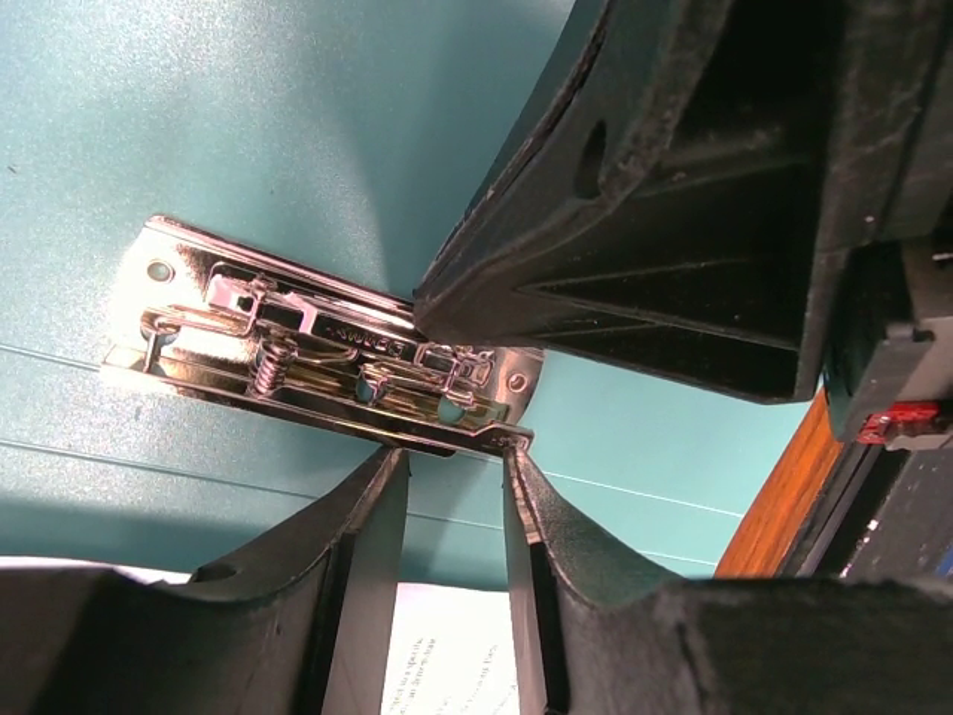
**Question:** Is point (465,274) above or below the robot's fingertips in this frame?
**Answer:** Above

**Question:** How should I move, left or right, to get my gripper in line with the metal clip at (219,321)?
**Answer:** Left

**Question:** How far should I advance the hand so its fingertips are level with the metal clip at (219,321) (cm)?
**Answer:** About 1.2 centimeters

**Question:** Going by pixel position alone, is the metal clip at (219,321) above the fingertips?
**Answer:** Yes

